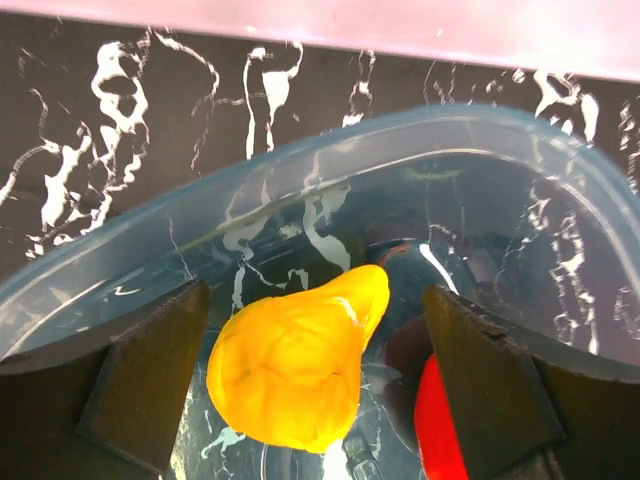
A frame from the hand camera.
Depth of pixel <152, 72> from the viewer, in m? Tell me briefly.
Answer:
Looking through the camera, pixel <152, 72> is about 0.190 m away.
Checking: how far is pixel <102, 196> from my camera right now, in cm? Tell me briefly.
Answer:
Pixel <102, 196> sits 18.4 cm from the camera.
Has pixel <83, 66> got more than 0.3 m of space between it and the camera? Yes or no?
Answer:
no
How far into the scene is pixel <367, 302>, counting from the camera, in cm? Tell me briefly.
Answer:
In this image, the depth of pixel <367, 302> is roughly 16.7 cm.
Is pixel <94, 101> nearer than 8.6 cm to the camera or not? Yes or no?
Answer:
no
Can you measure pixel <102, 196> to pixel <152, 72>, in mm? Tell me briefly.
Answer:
The real-world distance between pixel <102, 196> and pixel <152, 72> is approximately 65 mm.
